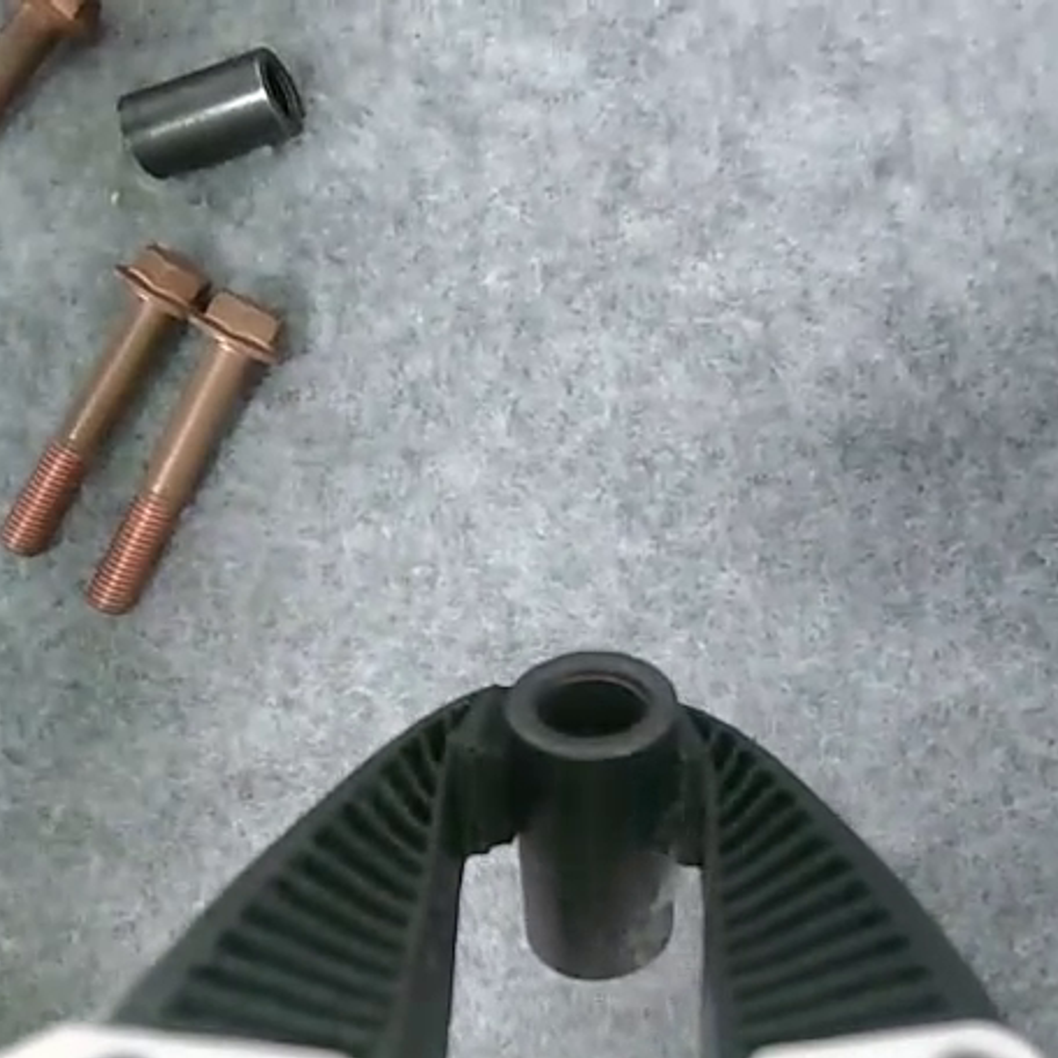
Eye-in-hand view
How long is the loose sleeve at <209, 112> (millimetres)? A rough figure will do. Return JSON.
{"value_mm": 38}

Depth to the upright black sleeve at <590, 820>, please. Give it in millimetres. A rough figure will do. Return JSON.
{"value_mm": 116}

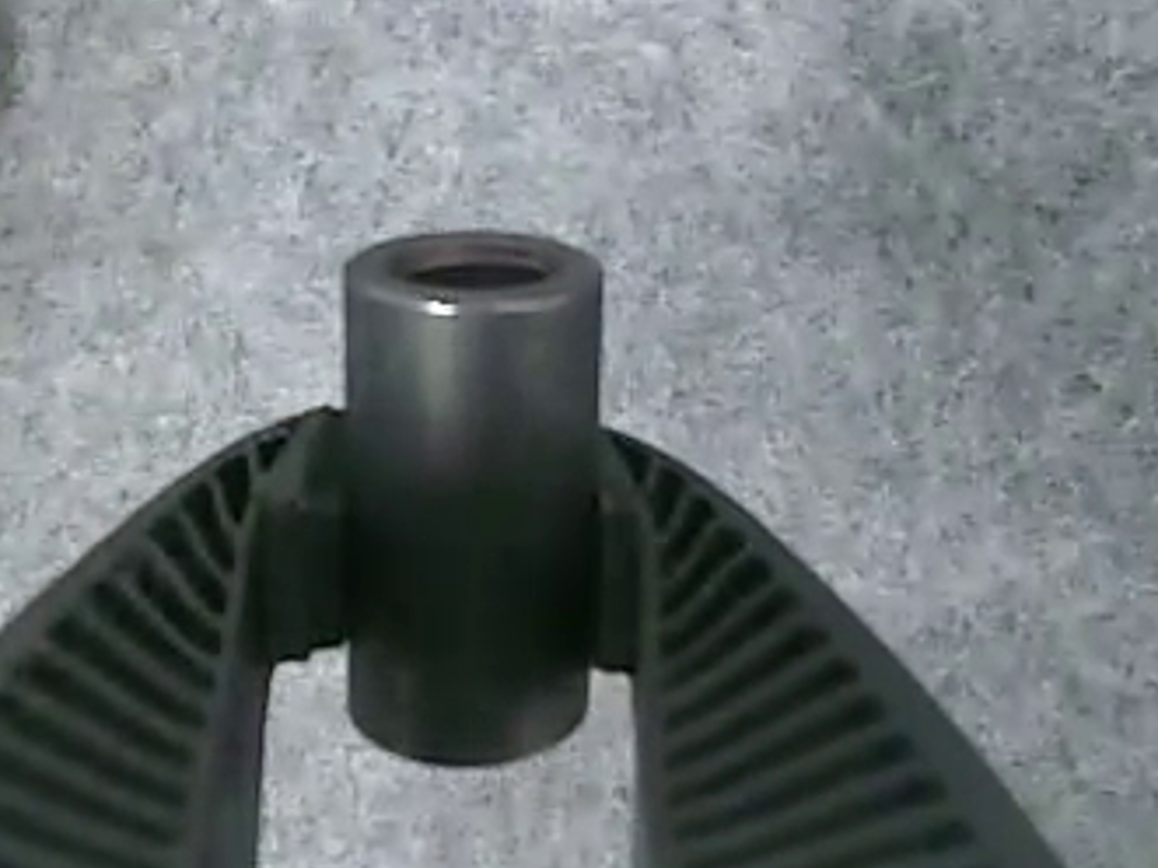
How long is the smooth dark sleeve (millimetres)? A rough figure will do. Return JSON.
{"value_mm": 41}

Depth to the smooth dark sleeve, please. Give it in millimetres. A rough figure will do. Return JSON.
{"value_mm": 113}

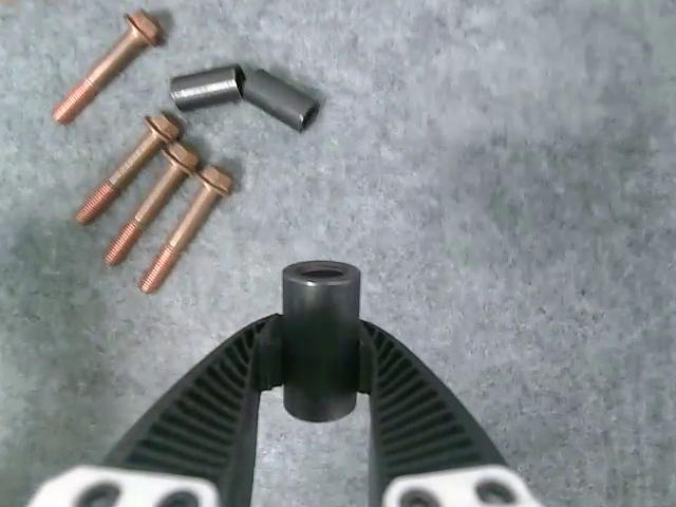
How long is the sleeve (millimetres)? A rough figure will do. Return JSON.
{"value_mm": 41}

Depth to the sleeve, please. Give it in millimetres. A rough figure will do. Return JSON.
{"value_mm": 114}

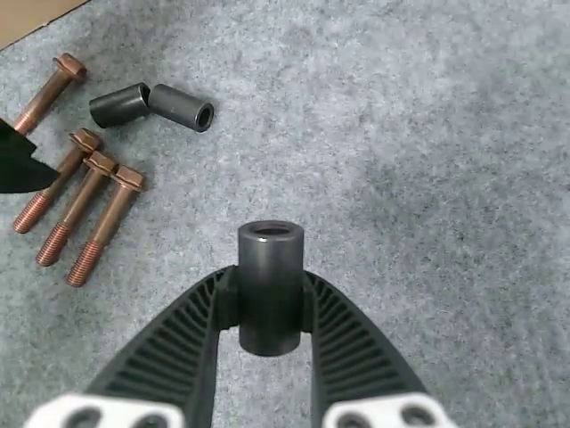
How long is the black sleeve (millimetres)? A rough figure will do. Return JSON.
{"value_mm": 41}

Depth to the black sleeve, please. Give it in millimetres. A rough figure will do. Return JSON.
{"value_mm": 115}

